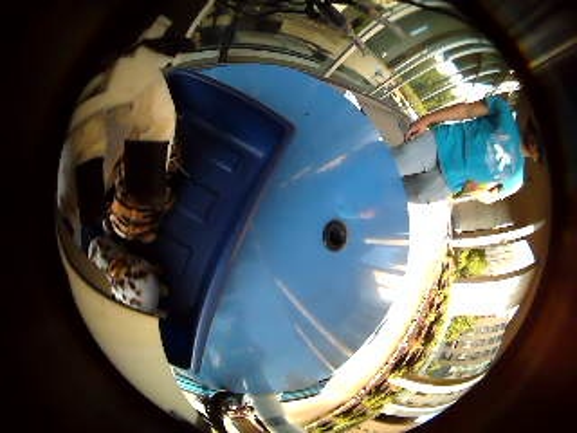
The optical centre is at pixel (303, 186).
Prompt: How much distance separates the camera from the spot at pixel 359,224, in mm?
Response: 357 millimetres

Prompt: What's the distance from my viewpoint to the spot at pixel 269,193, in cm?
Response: 25.0 centimetres

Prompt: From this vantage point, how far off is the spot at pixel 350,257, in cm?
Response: 32.6 centimetres

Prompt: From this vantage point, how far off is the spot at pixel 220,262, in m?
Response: 0.114 metres

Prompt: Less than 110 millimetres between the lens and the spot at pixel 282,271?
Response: no

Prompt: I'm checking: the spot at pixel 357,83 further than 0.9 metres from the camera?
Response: yes

